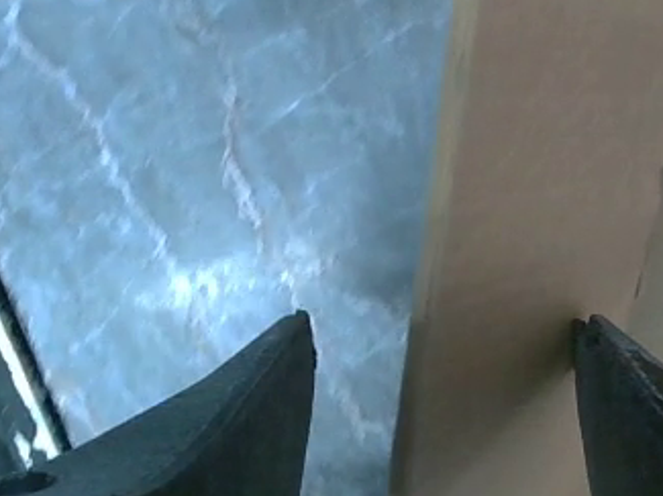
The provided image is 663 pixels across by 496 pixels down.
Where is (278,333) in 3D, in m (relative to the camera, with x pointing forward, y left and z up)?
(0.134, 0.008, -0.014)

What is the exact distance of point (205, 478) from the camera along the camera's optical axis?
0.087 meters

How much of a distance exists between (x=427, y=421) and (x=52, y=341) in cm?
11.2

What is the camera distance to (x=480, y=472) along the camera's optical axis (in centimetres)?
14.3

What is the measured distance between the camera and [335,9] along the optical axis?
0.167 meters

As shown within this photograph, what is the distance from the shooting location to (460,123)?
0.115 meters

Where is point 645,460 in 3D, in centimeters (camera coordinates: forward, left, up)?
(9.5, -3.9, -2.7)

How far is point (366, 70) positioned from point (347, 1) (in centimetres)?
1.5

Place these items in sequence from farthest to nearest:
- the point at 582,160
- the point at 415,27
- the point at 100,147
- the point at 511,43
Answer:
1. the point at 100,147
2. the point at 415,27
3. the point at 582,160
4. the point at 511,43

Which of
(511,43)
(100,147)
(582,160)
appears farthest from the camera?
(100,147)

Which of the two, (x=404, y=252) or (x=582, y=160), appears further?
(x=404, y=252)

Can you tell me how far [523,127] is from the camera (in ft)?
0.407

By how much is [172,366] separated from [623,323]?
0.108 metres

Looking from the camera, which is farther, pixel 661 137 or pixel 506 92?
pixel 661 137

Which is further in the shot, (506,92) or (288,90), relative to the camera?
(288,90)

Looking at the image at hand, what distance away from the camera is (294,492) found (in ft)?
0.434

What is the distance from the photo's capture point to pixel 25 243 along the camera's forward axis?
0.198 m

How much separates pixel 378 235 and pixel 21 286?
0.286 ft

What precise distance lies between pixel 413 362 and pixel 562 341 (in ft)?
0.137

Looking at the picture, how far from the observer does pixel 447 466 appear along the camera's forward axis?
0.136m

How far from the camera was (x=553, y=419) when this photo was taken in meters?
0.158

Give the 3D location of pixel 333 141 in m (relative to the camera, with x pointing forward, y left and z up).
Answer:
(0.176, -0.001, 0.023)
